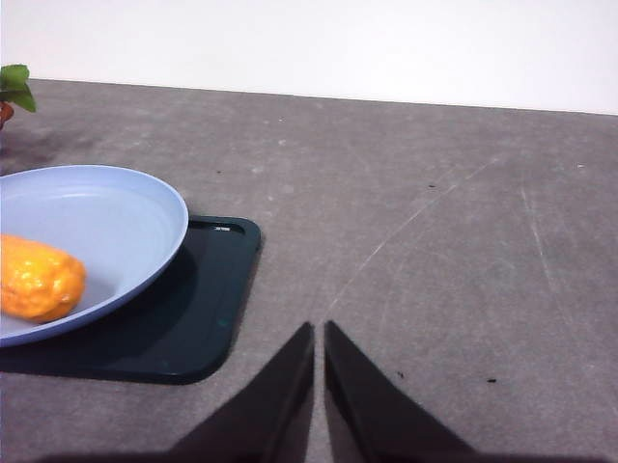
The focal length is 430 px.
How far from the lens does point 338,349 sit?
10.0 cm

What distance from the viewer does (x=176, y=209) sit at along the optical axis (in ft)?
1.124

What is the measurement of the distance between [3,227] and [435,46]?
0.597 m

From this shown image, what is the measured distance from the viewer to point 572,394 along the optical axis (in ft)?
0.822

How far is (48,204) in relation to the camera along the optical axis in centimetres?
36.9

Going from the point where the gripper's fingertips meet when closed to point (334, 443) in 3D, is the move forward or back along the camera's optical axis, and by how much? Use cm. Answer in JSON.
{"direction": "back", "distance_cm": 2.2}

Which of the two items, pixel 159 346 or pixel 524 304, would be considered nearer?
pixel 159 346

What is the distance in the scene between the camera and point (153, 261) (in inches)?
12.50

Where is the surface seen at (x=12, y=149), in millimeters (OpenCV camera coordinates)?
(-340, -91, 487)

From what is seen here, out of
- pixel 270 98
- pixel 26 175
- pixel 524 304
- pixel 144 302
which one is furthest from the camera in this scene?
pixel 270 98

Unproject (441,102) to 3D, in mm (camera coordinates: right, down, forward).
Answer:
(202, -206, 704)

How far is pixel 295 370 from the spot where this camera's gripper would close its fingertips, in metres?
0.033

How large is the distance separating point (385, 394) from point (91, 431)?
0.197 meters

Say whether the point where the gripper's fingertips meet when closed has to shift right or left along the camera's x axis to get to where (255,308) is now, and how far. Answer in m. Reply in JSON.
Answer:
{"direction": "left", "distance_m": 0.043}

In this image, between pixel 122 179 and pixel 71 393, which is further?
pixel 122 179

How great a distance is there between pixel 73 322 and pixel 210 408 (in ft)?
0.291

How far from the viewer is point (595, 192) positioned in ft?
1.539

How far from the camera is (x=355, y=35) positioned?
65.6cm

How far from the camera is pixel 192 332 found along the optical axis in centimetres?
27.1

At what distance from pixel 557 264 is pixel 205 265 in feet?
0.922

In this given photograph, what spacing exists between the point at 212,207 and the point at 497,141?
0.393m

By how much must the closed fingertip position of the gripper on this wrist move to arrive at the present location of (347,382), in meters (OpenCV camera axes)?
(0.005, 0.000, -0.038)

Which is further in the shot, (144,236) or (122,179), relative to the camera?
(122,179)

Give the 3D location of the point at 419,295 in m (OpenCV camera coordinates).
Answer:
(0.074, 0.048, 0.315)

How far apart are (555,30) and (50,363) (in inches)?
28.96

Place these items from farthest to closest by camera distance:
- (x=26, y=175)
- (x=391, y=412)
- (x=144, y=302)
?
(x=26, y=175)
(x=144, y=302)
(x=391, y=412)

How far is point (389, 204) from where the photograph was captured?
1.400ft
